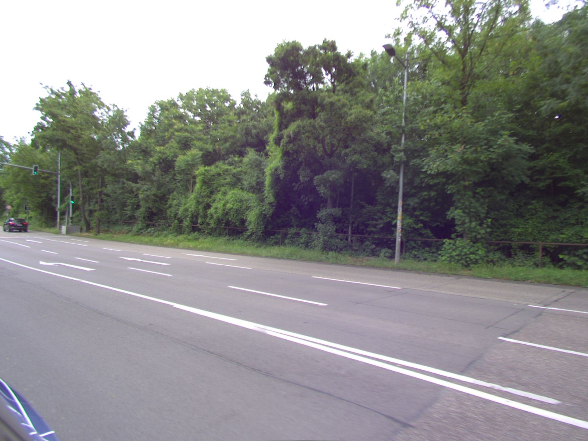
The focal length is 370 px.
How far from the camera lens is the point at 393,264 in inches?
523

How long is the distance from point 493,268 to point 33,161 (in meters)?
55.5

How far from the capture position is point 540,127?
12.4 metres

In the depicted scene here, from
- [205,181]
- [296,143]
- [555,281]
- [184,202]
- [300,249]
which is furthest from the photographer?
[184,202]

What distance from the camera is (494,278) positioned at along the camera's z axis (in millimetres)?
10648

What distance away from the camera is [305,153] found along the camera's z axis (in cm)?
1951

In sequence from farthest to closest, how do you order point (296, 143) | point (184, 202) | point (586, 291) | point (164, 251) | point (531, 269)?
point (184, 202), point (164, 251), point (296, 143), point (531, 269), point (586, 291)

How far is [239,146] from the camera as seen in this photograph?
1166 inches

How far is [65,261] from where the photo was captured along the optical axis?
14362 millimetres

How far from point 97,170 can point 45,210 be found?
20.1 m

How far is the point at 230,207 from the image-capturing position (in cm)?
2270

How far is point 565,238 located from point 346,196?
8.98 m

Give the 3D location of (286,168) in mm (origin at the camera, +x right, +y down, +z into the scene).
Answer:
(-370, -2520, 18155)

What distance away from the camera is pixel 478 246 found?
1225 cm

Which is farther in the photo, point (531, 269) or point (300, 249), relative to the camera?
point (300, 249)

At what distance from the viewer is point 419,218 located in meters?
14.6

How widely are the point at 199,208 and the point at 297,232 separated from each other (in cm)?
949

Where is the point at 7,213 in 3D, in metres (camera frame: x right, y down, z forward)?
(-53.69, -1.26, 70.84)

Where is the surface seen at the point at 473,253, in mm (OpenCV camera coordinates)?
(6103, 1083, 12248)

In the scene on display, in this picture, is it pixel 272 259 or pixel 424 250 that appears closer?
pixel 424 250

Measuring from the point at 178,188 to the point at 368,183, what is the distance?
17924mm

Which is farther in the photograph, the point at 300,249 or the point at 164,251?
the point at 164,251

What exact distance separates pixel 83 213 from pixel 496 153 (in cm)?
4896
